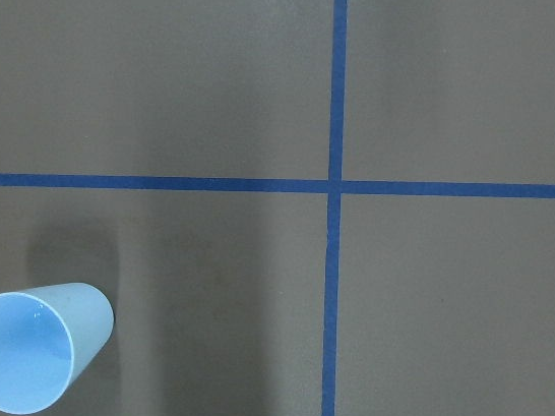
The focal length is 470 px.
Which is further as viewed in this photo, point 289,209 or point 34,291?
point 289,209

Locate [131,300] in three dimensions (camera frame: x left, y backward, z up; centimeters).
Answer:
(11.5, -37.3, -7.3)

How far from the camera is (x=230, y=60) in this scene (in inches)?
14.08

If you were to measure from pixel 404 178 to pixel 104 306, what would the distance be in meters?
0.25

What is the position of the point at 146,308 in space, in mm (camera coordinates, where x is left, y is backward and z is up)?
(103, -372, -80)

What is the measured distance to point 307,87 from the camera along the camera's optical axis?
35.4 cm

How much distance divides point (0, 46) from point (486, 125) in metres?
0.38

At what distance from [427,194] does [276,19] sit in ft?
0.57

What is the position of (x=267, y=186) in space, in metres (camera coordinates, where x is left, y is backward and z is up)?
(0.007, -0.360, 0.016)

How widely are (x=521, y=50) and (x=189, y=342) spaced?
334 millimetres

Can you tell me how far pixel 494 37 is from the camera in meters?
0.34

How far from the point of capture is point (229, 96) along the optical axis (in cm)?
35.9

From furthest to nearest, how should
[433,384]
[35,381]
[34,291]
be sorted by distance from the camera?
[433,384] → [35,381] → [34,291]

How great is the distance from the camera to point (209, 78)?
36.0 cm

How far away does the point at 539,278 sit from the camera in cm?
34.9

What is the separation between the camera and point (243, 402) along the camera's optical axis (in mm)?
370

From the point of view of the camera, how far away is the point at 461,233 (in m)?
0.35

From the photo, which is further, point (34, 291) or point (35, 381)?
point (35, 381)

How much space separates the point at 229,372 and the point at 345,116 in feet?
0.71

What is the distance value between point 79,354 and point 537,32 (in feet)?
1.27

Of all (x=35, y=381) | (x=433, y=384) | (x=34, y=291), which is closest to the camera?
(x=34, y=291)

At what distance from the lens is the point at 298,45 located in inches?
13.91
